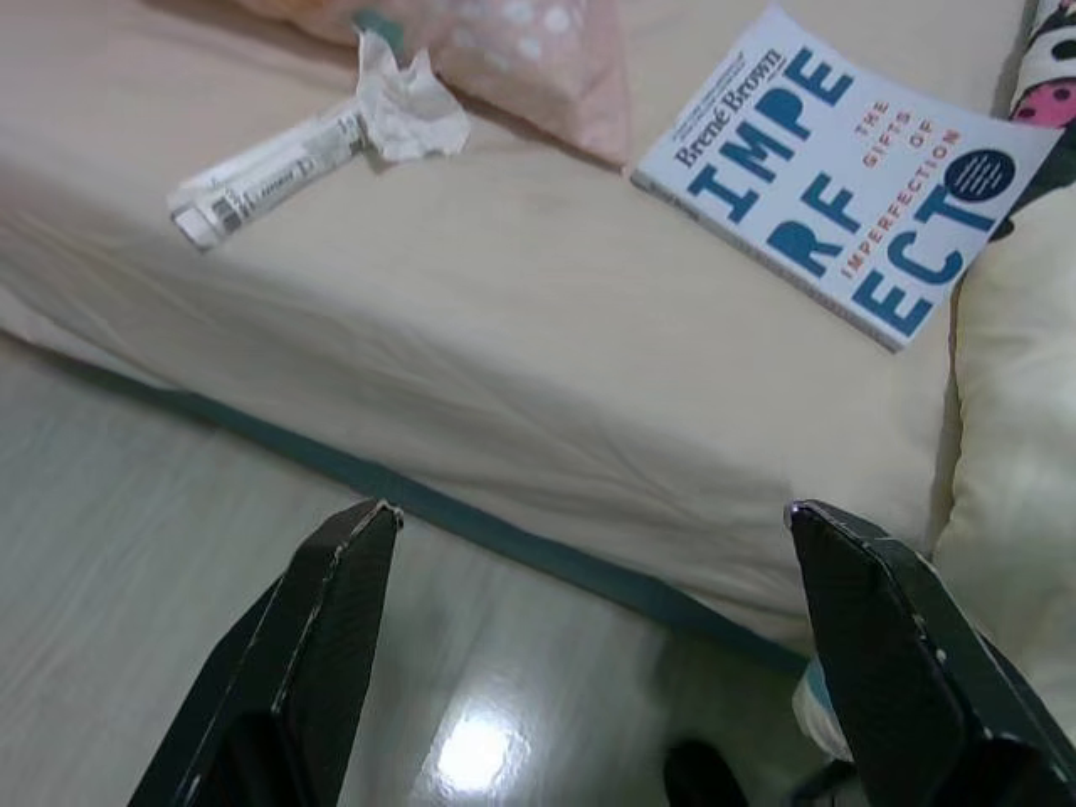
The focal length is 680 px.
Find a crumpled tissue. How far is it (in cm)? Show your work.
Location: (407, 110)
Endpoints: (190, 178), (437, 80)
Apparent size = sqrt((437 - 190)^2 + (178 - 80)^2) = 266 px
Real size ≈ 16.1 cm
Depth = focal length * real size / apparent size = 680 * 16.1 / 266 = 41.2 cm
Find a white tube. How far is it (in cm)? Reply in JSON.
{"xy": [266, 163], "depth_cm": 40.2}
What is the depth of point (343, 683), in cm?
8.4
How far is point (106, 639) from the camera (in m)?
0.696
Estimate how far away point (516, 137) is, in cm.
44.9
